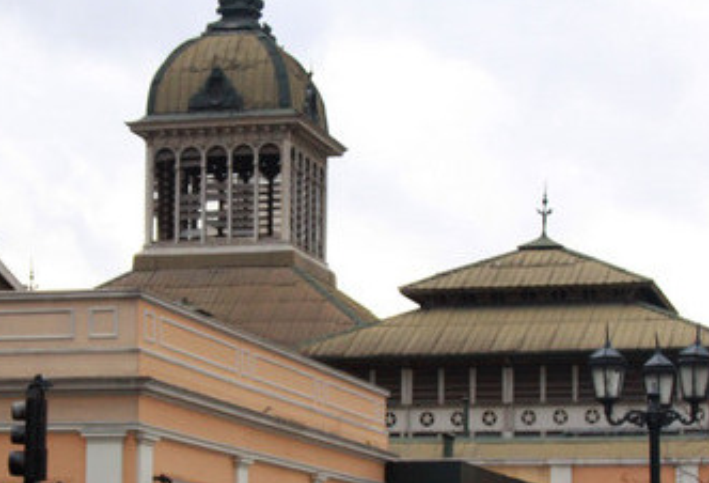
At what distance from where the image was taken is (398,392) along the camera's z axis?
55.9 m

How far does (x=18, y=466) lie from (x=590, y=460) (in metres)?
24.7

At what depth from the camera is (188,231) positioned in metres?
73.4

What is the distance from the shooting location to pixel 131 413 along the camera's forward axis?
2449 centimetres

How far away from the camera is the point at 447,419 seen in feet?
180

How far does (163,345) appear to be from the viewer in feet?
83.8

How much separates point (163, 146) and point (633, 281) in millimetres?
20840

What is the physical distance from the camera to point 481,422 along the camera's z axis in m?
54.7

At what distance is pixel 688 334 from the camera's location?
177 feet

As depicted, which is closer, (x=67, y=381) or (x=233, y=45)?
(x=67, y=381)

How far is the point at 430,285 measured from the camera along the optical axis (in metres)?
58.6

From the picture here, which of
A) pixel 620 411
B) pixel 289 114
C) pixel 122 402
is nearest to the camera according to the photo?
pixel 122 402

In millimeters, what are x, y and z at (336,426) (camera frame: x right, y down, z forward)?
(-271, 2775, 32601)

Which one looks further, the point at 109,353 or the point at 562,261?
the point at 562,261

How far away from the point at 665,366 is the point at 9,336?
7.52m

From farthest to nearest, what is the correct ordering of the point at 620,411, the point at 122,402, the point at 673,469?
1. the point at 620,411
2. the point at 673,469
3. the point at 122,402

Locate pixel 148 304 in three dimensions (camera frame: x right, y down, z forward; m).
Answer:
(-2.39, 0.73, 25.11)

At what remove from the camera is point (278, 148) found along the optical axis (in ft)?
235

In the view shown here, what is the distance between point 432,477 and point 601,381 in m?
11.0

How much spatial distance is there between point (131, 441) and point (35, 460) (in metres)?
3.15

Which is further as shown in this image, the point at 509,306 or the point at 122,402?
the point at 509,306

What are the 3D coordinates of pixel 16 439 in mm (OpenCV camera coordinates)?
(-3351, 1952, 21336)

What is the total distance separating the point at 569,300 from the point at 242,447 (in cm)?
3077
